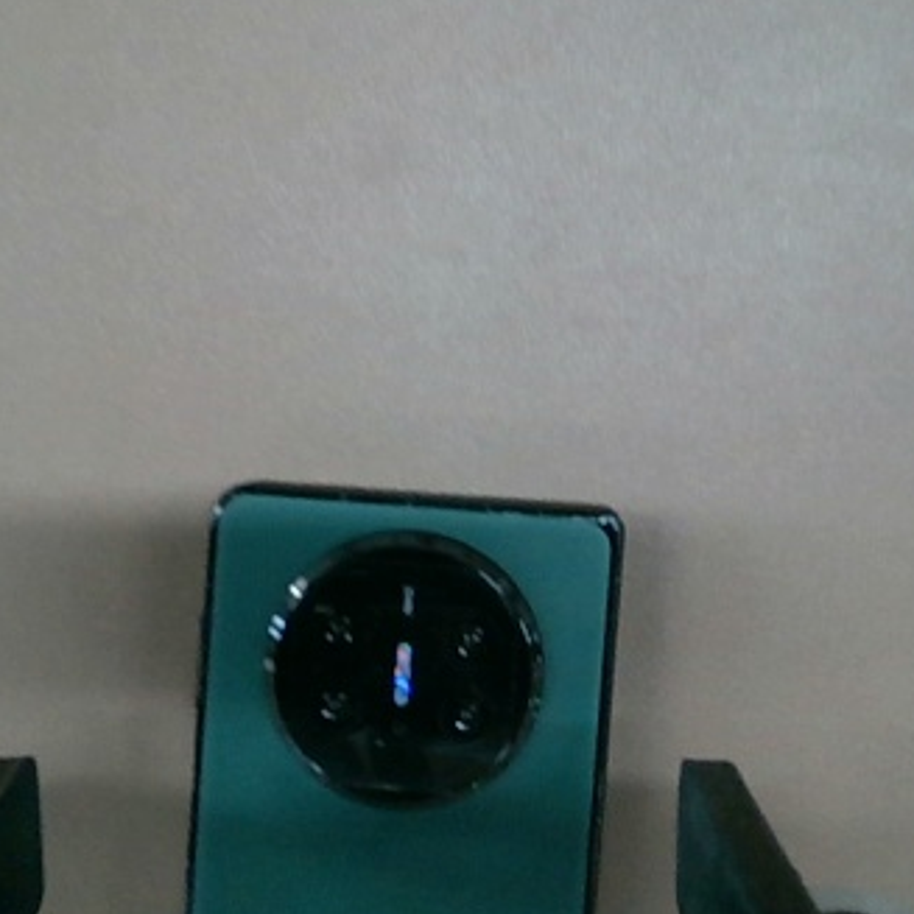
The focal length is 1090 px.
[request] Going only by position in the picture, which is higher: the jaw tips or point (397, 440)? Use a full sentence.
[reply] Point (397, 440) is higher in the picture.
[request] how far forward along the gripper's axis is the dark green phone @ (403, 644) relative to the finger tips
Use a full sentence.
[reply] In the pointing direction, the distance still to close between the jaws and the dark green phone @ (403, 644) is 0.8 in.
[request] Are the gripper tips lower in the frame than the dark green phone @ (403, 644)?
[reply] Yes.
